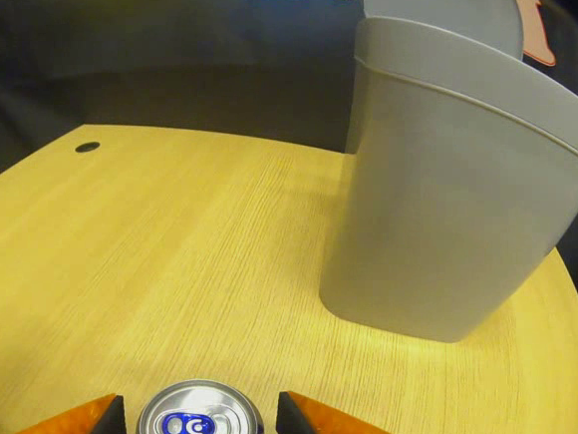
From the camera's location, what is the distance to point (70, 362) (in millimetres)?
197

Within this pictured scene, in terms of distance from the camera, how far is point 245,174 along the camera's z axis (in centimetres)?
51.1

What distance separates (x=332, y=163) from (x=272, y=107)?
167 millimetres

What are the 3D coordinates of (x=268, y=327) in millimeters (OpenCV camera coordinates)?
(-16, 115, 275)

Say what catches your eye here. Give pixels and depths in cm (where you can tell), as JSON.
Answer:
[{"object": "grey bin", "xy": [436, 197], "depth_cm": 20.1}, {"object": "upright pop can", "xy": [199, 429]}]

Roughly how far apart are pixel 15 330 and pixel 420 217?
38.0 centimetres

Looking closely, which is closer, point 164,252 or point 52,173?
point 164,252

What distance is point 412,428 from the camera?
0.205 metres

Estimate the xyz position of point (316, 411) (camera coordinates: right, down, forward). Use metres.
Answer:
(0.019, 0.096, 0.118)

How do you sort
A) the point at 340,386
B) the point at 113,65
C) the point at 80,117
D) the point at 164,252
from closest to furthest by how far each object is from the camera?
the point at 340,386 < the point at 164,252 < the point at 113,65 < the point at 80,117

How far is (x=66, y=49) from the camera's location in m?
0.499

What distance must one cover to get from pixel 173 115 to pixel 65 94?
11.96 inches

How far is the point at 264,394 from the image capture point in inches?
8.49

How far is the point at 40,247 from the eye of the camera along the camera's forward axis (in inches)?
12.02

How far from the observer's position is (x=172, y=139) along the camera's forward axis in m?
0.607

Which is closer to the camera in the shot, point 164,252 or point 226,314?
point 226,314

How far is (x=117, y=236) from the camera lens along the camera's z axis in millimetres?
345

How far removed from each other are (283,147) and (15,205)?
0.508 metres
